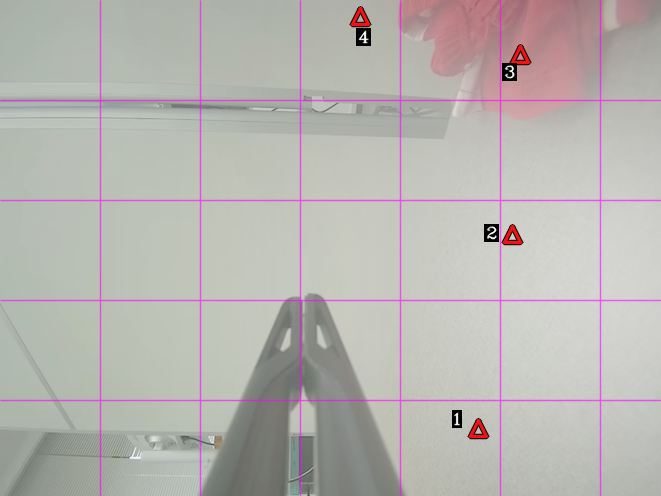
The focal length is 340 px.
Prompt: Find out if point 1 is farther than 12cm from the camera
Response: yes

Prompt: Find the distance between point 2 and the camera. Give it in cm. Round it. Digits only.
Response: 23

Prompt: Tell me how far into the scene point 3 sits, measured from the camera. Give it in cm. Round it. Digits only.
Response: 17

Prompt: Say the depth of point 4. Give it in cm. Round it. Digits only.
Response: 53

